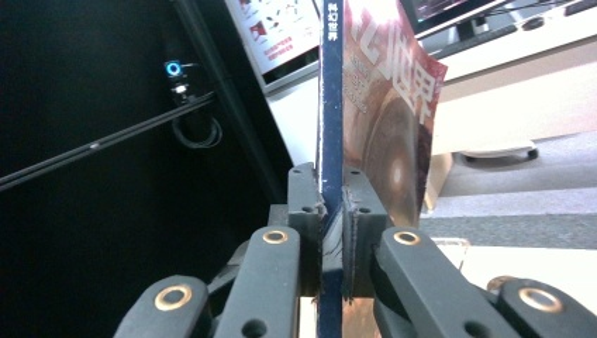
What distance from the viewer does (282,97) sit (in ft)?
6.170

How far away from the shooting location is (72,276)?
1195 millimetres

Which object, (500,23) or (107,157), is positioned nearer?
(107,157)

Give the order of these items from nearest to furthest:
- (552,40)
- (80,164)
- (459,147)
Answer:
1. (552,40)
2. (80,164)
3. (459,147)

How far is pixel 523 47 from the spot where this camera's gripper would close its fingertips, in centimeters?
140.3

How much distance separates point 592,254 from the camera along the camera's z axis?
1.292 feet

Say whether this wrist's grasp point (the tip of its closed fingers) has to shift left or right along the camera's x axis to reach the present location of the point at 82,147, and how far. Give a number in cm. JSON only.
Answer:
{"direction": "left", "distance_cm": 89.4}

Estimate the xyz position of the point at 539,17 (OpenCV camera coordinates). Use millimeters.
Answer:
(1091, -681, 1370)

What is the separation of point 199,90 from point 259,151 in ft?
1.551

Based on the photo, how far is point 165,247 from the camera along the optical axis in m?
1.486

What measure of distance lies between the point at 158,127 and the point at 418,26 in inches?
58.08

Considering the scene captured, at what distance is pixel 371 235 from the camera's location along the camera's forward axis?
80 millimetres

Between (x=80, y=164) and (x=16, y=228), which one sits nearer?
(x=16, y=228)

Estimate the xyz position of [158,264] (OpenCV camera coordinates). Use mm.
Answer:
(-664, 454, 1451)

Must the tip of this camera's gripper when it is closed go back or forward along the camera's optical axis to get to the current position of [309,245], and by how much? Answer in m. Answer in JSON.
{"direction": "back", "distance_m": 0.030}

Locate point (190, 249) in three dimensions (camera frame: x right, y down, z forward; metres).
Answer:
(-0.556, 0.422, 1.587)

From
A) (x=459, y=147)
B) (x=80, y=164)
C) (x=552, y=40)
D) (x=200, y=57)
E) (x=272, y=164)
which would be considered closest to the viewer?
(x=552, y=40)

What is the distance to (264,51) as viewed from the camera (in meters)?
1.777

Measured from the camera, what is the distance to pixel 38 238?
3.714 ft

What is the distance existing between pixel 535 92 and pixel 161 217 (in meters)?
1.711

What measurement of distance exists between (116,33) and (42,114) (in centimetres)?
48.7

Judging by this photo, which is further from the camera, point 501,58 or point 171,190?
point 171,190

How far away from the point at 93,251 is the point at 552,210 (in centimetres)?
196.9

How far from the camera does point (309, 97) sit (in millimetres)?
1793

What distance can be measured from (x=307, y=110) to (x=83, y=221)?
124.1 centimetres

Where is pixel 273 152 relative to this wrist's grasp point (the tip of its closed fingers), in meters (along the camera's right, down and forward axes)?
(-0.155, -0.104, 1.769)

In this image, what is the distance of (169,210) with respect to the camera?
4.987 ft
